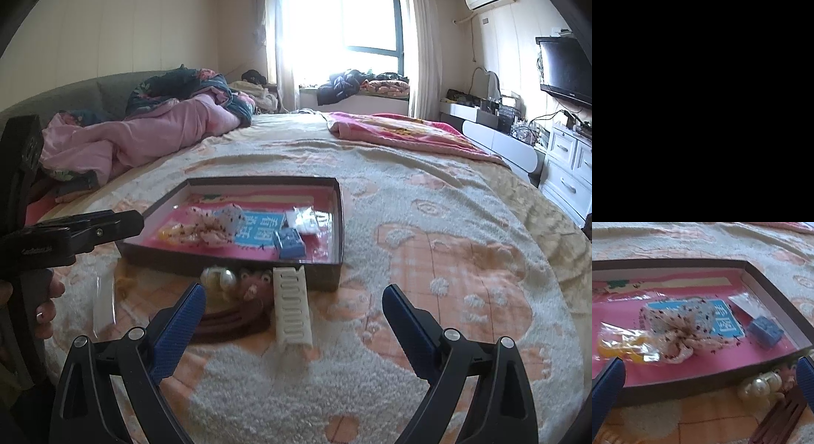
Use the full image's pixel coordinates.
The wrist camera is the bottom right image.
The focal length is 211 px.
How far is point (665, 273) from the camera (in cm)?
35.8
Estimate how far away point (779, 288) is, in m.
0.430
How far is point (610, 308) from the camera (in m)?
0.270
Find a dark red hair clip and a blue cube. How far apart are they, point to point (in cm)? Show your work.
Dark red hair clip: pixel (778, 426), depth: about 16.9 cm
Blue cube: pixel (765, 331), depth: about 26.4 cm
Gap in the image plane: about 8.2 cm
Depth gap = 26.4 - 16.9 = 9.5 cm
Distance = sqrt(gap in the image plane^2 + depth gap^2) = sqrt(8.2^2 + 9.5^2) = 12.5 cm
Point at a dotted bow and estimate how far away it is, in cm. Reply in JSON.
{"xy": [683, 330], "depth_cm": 24.0}
